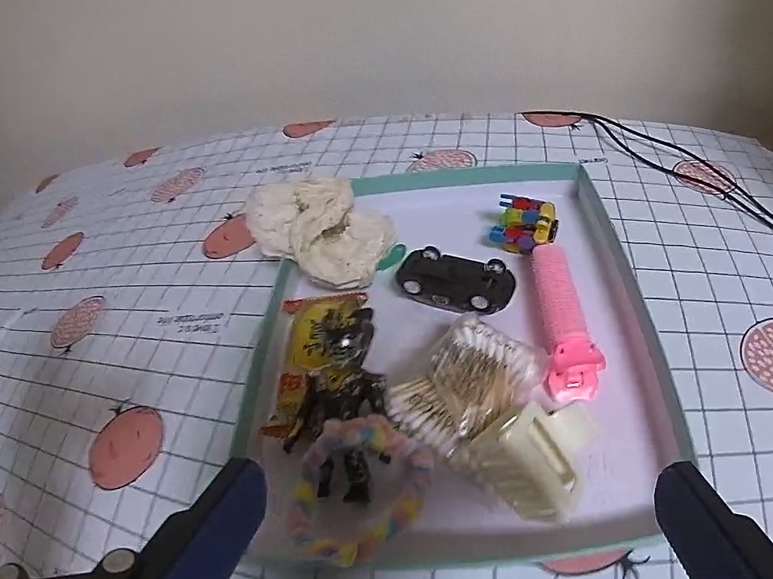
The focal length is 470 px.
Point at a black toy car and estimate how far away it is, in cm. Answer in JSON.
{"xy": [429, 277], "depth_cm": 29.2}
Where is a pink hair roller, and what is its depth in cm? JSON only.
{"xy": [577, 359], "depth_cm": 24.0}
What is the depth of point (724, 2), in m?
0.38
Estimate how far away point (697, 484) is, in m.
0.09
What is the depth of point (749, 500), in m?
0.21
